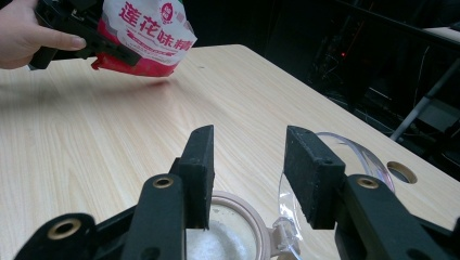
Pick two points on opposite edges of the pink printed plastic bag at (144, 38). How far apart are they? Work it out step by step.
True size ≈ 13.2 cm
Endpoints: (109, 38), (195, 38)
Size in the image = 195 - 109 = 86 px
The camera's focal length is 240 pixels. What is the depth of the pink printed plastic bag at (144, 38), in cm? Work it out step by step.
Depth = focal length × true size / size in the image = 240 × 13.2 / 86 = 36.8 cm
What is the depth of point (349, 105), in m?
1.696
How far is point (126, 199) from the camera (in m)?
0.273
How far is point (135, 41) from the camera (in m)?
0.357
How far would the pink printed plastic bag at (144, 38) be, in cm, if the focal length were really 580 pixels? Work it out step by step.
Depth = focal length × true size / size in the image = 580 × 13.2 / 86 = 89.0 cm
